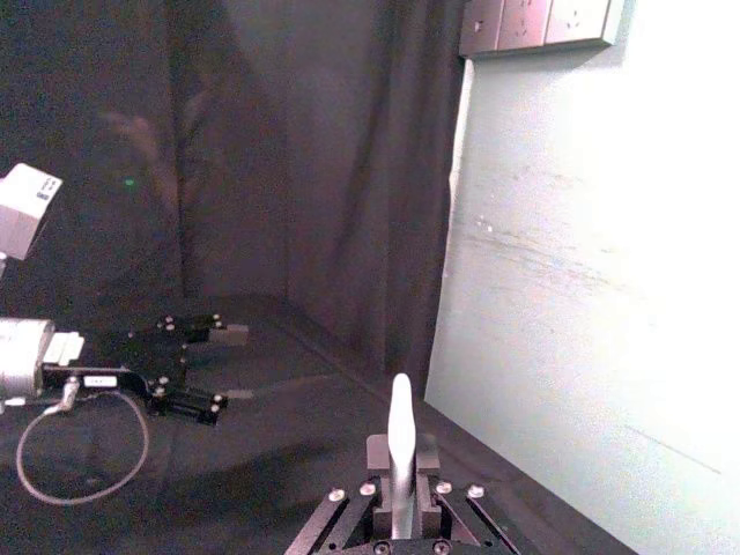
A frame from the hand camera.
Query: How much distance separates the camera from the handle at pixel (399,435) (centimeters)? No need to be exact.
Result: 15
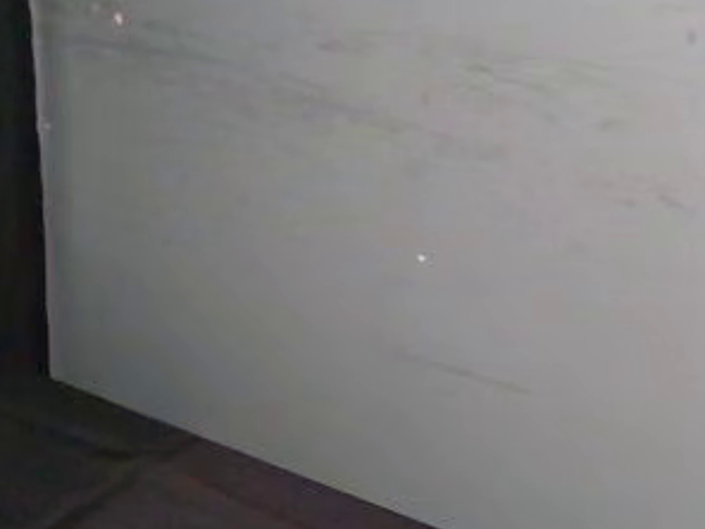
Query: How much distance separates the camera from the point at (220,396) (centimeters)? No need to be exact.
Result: 95
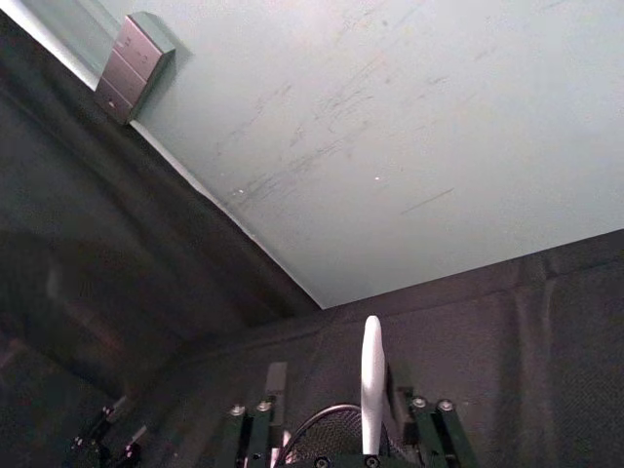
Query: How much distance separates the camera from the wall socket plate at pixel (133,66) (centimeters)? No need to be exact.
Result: 77
